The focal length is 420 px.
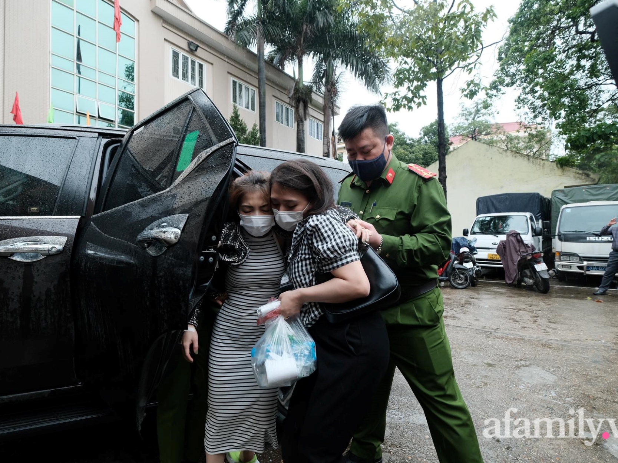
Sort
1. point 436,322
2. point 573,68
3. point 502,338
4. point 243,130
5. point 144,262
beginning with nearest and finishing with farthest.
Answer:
point 144,262
point 436,322
point 502,338
point 573,68
point 243,130

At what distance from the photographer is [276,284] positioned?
173 centimetres

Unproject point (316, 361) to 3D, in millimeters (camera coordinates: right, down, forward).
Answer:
(25, 447, 1434)

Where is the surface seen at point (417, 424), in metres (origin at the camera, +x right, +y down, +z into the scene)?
(0.69, 1.23, 2.67)

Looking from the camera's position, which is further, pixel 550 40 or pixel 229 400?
pixel 550 40

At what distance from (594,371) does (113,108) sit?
1353 cm

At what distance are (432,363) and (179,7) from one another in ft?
51.6

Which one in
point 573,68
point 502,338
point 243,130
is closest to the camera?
point 502,338

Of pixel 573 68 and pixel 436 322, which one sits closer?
pixel 436 322

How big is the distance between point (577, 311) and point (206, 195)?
271 inches

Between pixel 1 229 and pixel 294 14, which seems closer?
pixel 1 229

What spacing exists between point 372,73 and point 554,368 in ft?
52.3

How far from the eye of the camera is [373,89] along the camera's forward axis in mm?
17999

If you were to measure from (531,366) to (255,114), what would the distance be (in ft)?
55.3

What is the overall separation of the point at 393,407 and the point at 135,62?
13.9m

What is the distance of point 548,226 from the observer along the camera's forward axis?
11.8 m

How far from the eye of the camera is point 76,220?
1972 mm

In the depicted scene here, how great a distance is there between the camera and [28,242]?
184 cm

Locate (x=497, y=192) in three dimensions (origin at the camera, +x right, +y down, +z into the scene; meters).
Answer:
(8.62, -1.77, 19.22)

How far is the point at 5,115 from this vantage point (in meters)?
10.5

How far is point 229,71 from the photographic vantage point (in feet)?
55.4

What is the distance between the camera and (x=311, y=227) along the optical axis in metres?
1.46

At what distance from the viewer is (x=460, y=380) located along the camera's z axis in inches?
134
